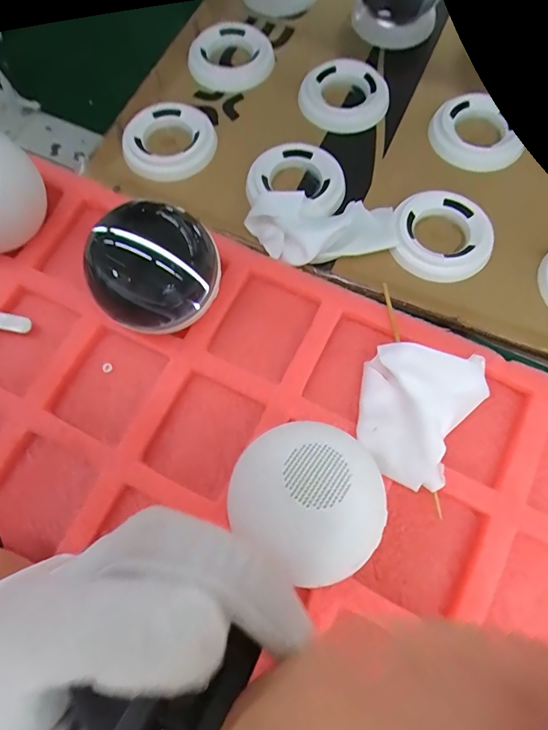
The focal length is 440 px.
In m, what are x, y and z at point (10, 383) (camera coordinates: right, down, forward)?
(-0.167, 0.012, 0.278)

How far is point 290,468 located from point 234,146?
0.965 ft

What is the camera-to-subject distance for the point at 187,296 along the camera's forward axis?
0.859 feet

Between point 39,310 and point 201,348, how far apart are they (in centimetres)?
12.3

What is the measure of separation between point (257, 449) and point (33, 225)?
0.239m

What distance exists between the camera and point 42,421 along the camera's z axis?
0.269m

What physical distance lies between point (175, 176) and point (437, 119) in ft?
0.688

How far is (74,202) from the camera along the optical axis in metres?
0.321

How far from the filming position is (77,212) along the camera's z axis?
322mm

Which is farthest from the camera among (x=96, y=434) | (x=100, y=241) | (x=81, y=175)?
(x=81, y=175)

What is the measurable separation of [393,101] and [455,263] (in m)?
0.163

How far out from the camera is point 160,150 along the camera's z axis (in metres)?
0.343

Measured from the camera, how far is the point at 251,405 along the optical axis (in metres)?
0.272

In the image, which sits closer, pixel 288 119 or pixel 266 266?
pixel 266 266

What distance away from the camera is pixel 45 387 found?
0.273 metres

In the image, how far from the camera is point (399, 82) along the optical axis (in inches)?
14.53

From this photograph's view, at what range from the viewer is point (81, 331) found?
289 millimetres

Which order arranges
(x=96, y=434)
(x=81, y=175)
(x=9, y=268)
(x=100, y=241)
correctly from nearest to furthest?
(x=100, y=241), (x=96, y=434), (x=9, y=268), (x=81, y=175)

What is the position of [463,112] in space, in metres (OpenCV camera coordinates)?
(0.149, -0.199, 0.346)

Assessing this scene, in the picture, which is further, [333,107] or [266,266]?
[333,107]

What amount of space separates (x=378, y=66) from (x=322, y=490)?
1.222ft

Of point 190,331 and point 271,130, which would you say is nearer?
point 190,331

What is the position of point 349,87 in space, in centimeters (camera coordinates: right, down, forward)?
(6.3, -23.2, 36.8)
